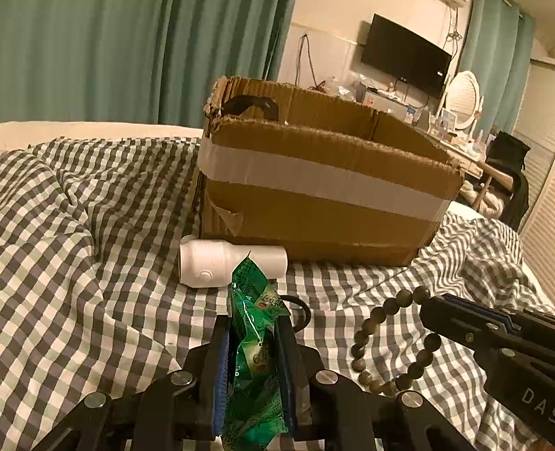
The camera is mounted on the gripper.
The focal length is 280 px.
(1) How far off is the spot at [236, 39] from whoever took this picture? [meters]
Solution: 1.74 meters.
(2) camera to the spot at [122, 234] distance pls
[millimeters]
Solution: 259 millimeters, roughly.
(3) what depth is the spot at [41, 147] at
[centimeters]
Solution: The camera is 31 centimeters from the spot at [41, 147].
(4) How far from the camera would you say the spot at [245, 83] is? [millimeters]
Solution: Estimated at 380 millimeters.
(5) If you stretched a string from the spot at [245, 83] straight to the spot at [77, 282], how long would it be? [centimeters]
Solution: My estimate is 34 centimeters.
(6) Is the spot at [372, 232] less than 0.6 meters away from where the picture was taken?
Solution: yep
